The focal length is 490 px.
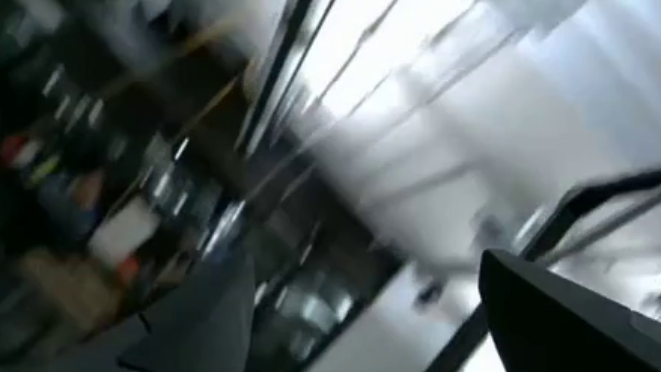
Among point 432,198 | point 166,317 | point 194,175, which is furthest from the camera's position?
point 194,175

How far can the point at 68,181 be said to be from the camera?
3116 mm

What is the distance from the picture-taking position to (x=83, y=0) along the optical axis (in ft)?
11.093

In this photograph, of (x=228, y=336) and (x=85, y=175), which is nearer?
(x=228, y=336)

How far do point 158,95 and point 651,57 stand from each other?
2917 mm

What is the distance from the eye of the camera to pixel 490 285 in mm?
102

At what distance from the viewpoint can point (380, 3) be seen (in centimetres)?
213.3

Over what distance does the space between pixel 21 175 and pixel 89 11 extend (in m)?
1.236

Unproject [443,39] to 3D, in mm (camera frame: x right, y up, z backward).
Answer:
(474, 616, -2064)

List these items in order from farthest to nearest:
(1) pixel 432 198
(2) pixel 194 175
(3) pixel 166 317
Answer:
(2) pixel 194 175
(1) pixel 432 198
(3) pixel 166 317

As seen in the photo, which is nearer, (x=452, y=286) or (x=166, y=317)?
(x=166, y=317)

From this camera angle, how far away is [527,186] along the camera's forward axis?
2386 mm

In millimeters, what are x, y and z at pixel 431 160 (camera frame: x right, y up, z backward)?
(568, 145, -2774)

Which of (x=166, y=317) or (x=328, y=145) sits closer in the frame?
(x=166, y=317)

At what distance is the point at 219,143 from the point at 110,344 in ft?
11.420

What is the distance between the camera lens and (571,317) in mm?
74

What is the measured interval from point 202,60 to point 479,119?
2104 millimetres

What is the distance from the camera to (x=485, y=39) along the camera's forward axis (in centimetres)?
192.8

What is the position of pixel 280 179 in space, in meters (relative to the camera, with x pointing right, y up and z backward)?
(-0.358, 0.043, -3.491)

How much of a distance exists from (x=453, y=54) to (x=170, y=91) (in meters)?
2.123

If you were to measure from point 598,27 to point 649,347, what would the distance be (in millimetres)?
1709

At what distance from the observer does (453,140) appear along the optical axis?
2522mm

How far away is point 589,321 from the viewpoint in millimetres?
71
